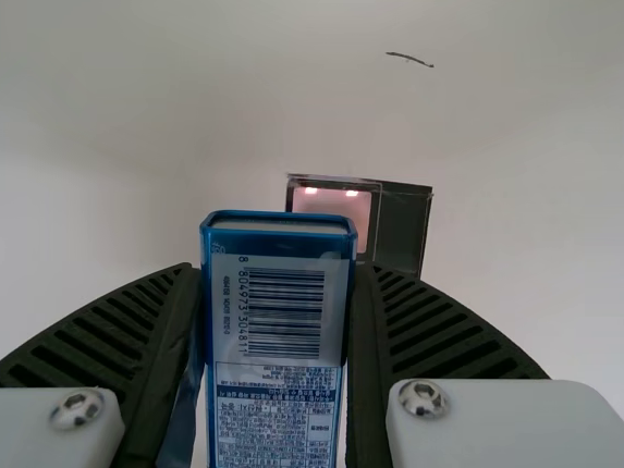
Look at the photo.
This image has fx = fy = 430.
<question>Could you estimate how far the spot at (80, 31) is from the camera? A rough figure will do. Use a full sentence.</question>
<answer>The z-distance from the camera to the spot at (80, 31) is 7 inches.</answer>
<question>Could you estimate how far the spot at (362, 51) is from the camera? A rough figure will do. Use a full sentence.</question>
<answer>The z-distance from the camera to the spot at (362, 51) is 7 inches.</answer>
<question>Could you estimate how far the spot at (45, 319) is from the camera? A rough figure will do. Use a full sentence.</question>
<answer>The z-distance from the camera to the spot at (45, 319) is 7 inches.</answer>
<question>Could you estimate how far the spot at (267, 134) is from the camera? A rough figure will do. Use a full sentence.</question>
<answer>The z-distance from the camera to the spot at (267, 134) is 7 inches.</answer>
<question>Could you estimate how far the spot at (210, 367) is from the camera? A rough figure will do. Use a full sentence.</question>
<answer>The z-distance from the camera to the spot at (210, 367) is 5 inches.</answer>
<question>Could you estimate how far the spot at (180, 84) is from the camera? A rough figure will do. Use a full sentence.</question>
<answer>The z-distance from the camera to the spot at (180, 84) is 7 inches.</answer>
